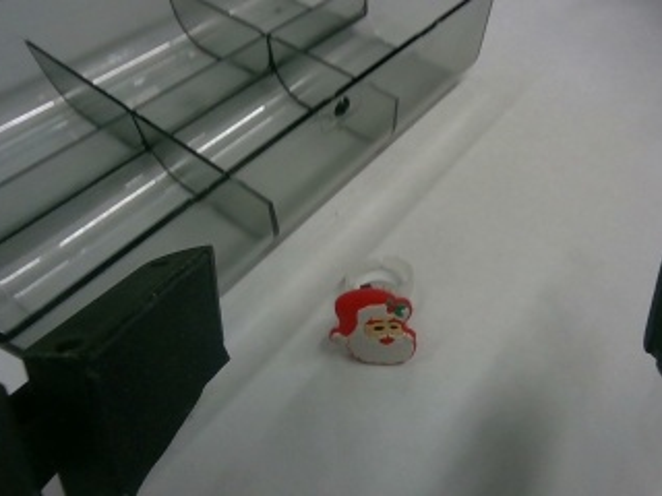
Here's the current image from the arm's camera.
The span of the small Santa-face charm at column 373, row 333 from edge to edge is 2.0 cm.
